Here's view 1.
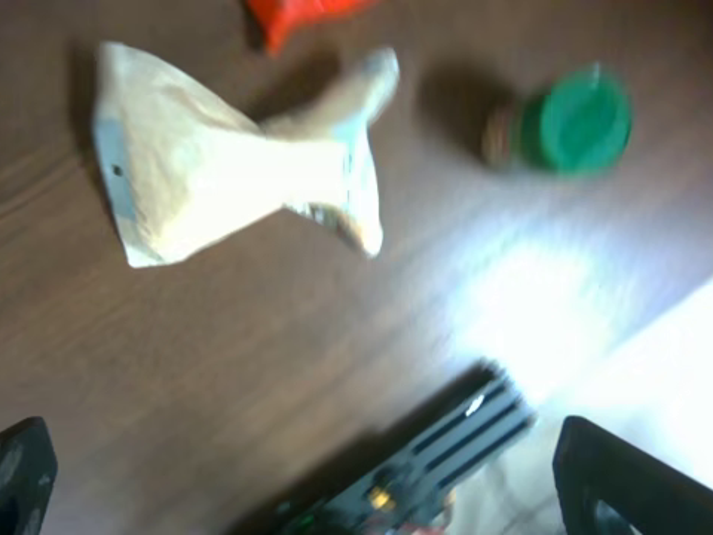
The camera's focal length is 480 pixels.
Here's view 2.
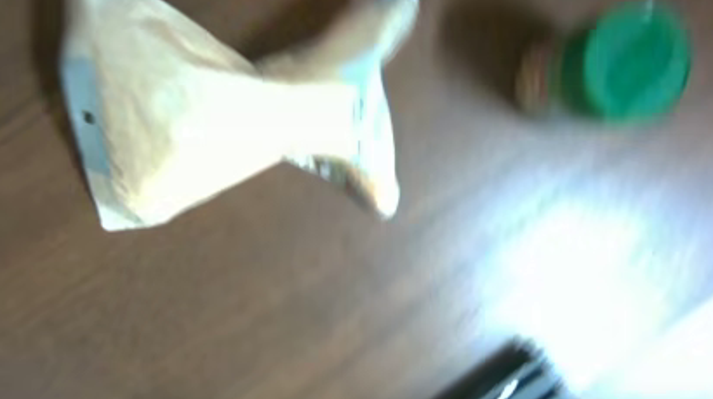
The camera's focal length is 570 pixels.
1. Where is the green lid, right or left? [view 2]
right
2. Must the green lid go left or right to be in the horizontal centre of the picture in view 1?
left
